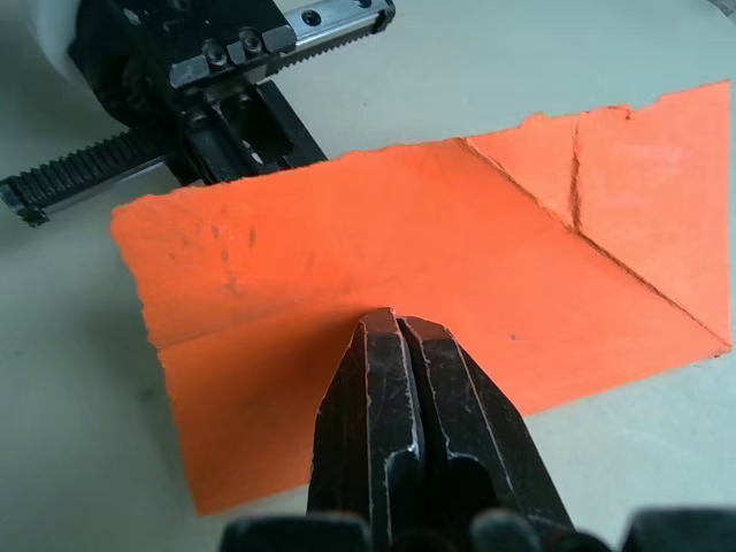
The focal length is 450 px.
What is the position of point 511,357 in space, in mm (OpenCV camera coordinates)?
(35, 21, 111)

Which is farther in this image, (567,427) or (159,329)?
(567,427)

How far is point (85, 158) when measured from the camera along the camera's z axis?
10.9 cm

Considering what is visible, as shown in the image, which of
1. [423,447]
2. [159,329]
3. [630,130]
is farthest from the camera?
[630,130]

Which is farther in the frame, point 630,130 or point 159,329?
point 630,130

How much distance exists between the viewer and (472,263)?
0.109 meters

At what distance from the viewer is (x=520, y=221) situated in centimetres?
11.0

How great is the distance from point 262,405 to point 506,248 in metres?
0.068

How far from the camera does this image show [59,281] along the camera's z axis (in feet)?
0.438

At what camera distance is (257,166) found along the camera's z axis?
0.116 meters

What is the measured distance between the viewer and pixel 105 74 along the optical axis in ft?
0.372

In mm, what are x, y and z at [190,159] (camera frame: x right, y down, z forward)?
(-47, -30, 118)

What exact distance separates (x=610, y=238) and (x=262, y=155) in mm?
96

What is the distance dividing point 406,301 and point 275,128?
6.2 centimetres

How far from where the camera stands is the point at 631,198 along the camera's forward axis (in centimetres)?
11.5

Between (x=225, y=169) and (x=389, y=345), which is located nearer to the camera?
(x=389, y=345)

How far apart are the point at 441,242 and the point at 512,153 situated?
0.028 metres

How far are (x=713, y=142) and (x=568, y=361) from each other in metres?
0.072

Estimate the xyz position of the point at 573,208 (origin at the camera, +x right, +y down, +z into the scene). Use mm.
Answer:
(51, -16, 112)

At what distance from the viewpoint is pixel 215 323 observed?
0.315 feet

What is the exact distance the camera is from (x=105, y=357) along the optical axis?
12.5 centimetres

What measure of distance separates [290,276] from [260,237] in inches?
0.42

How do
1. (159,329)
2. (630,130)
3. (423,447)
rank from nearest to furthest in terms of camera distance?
(423,447)
(159,329)
(630,130)
